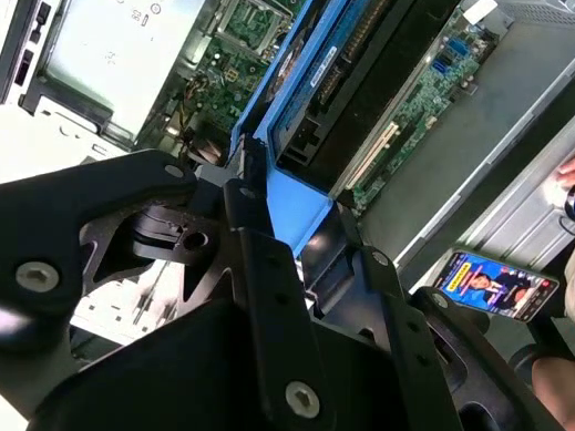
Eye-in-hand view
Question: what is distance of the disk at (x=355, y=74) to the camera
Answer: 0.146 metres

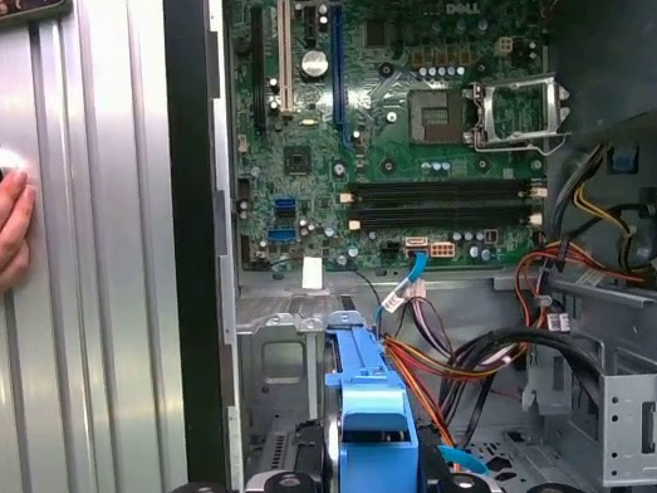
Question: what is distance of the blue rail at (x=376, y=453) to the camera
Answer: 0.132 metres

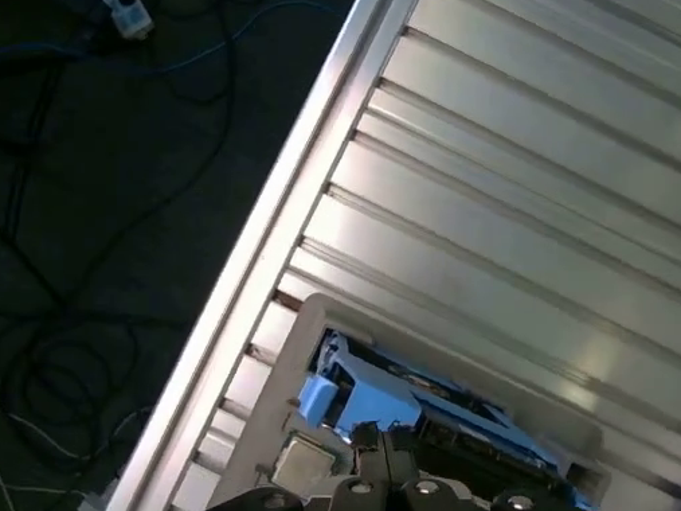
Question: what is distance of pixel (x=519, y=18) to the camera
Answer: 0.357 metres

